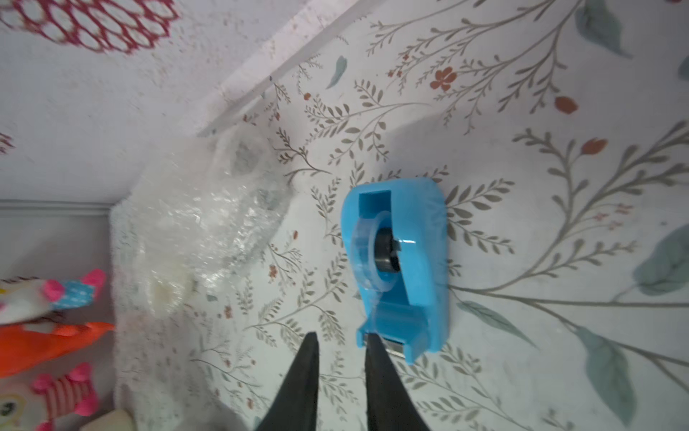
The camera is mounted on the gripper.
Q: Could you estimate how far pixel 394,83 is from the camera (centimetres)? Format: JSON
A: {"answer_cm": 17.7}
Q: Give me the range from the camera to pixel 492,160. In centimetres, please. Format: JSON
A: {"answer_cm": 14.1}
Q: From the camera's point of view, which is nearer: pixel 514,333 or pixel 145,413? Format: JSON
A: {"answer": "pixel 514,333"}
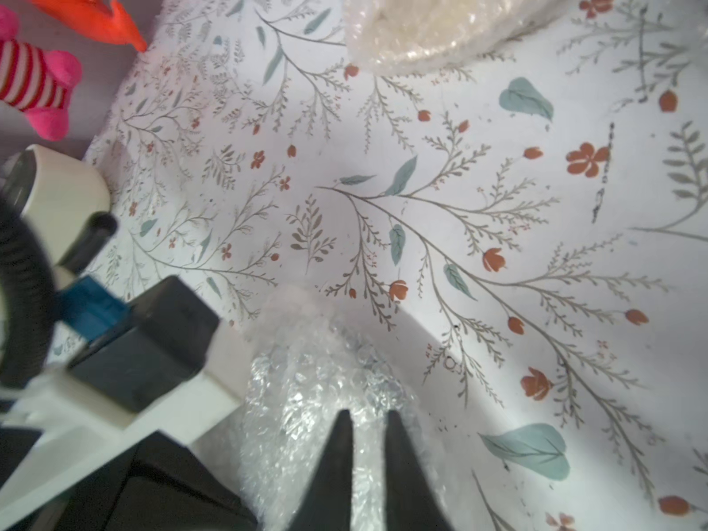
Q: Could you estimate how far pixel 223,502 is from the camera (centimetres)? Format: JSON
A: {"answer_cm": 14.3}
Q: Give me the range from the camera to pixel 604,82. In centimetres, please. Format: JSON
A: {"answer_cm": 13.8}
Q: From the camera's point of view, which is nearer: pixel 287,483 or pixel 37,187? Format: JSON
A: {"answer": "pixel 287,483"}
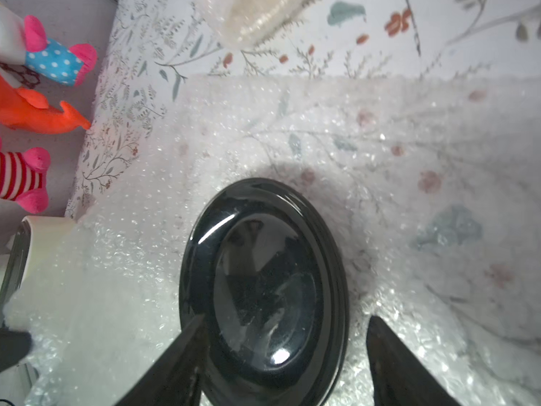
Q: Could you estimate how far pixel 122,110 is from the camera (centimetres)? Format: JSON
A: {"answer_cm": 42.8}
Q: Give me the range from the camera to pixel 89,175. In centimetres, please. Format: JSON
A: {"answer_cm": 48.6}
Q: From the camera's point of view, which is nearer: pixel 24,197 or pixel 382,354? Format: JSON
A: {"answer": "pixel 382,354"}
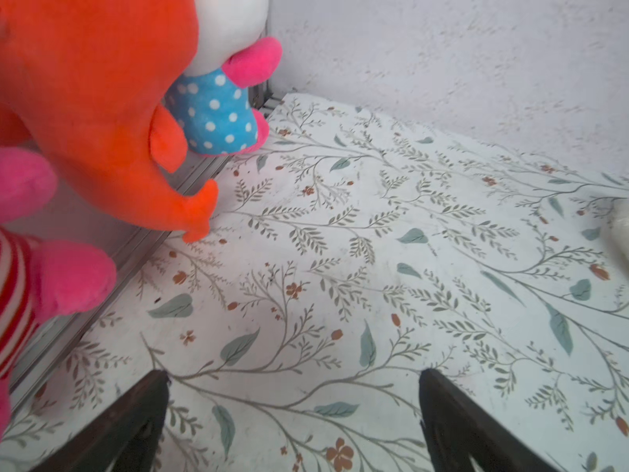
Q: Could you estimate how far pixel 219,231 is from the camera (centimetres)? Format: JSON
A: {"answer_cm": 24.6}
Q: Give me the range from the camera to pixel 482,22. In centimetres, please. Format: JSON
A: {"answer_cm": 30.1}
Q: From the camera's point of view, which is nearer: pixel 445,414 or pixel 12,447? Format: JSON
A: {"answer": "pixel 445,414"}
